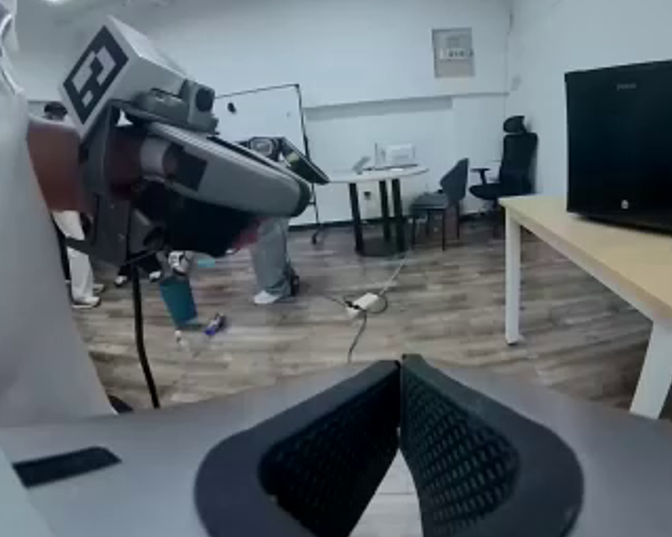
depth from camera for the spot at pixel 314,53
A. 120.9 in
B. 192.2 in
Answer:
A
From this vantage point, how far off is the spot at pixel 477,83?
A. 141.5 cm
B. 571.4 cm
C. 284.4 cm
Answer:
C
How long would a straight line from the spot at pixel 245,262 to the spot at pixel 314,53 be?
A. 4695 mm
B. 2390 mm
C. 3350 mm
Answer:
B
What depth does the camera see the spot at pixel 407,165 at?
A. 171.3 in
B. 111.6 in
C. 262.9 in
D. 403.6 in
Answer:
B
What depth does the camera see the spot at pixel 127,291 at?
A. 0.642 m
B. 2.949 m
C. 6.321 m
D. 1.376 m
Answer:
B
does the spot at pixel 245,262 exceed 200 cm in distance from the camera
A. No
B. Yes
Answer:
B
